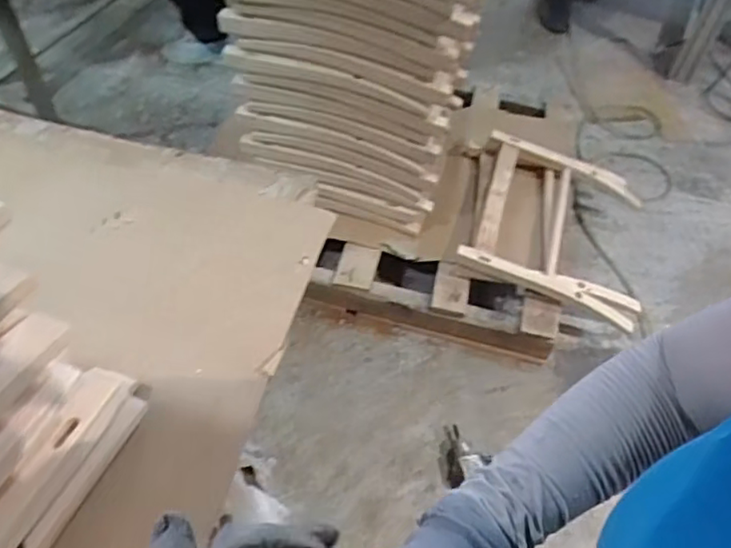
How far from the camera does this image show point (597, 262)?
5.946ft

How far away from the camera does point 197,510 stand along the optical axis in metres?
0.592

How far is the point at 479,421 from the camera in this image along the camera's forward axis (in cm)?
142.9

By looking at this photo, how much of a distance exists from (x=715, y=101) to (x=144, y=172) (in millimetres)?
2218

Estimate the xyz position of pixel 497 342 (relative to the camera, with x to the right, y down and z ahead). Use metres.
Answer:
(0.319, 0.166, 1.525)

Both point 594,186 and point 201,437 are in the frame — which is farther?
point 594,186

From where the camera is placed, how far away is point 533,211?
1729 mm

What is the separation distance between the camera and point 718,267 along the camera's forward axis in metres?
1.815

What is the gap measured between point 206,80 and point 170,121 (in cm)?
18.2

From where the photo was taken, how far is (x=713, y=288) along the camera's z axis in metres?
1.781

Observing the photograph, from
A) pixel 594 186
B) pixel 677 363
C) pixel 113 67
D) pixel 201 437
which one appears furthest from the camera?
pixel 113 67

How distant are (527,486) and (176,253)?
0.548m

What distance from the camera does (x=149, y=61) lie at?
221.3 cm

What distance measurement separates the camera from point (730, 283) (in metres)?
1.799

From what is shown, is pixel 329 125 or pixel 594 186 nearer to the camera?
pixel 329 125

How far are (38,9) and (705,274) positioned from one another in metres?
2.429

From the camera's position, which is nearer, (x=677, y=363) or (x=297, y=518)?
(x=677, y=363)

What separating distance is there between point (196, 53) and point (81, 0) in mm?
480

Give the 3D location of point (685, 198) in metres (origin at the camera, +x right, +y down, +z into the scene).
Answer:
(1.012, -0.239, 1.985)

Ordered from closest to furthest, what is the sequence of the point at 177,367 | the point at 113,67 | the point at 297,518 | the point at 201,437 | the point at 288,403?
the point at 201,437 → the point at 177,367 → the point at 297,518 → the point at 288,403 → the point at 113,67

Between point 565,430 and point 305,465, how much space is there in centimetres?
103.8

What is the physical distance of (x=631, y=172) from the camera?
1966 mm

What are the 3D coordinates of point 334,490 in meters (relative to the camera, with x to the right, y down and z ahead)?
(-0.064, 0.451, 1.306)
